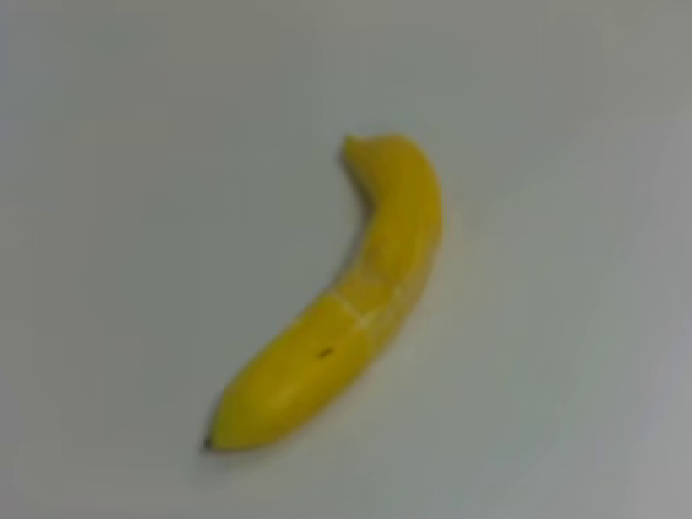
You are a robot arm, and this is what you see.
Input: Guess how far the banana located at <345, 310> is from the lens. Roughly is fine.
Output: Its depth is about 17 inches.
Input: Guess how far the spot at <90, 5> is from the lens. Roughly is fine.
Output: Its depth is about 25 inches.
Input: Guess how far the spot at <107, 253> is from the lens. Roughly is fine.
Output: Its depth is about 20 inches.
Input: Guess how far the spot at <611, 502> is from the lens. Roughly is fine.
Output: Its depth is about 15 inches.
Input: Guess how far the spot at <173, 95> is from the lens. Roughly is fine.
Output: Its depth is about 23 inches.
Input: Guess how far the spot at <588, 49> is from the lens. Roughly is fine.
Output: Its depth is about 23 inches.
